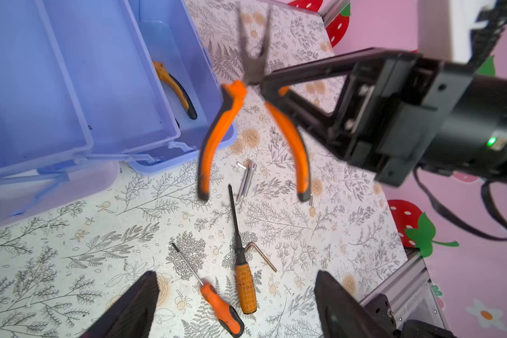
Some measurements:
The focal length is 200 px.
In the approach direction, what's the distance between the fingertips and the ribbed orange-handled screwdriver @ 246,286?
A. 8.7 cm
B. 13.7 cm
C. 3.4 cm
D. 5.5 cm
B
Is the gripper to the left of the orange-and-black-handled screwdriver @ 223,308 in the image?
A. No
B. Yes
A
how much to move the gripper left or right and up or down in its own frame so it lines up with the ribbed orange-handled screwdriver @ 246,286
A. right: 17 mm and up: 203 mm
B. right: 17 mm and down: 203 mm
B
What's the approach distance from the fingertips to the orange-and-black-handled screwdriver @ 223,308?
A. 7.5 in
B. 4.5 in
B
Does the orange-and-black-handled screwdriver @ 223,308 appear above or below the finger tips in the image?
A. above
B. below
B
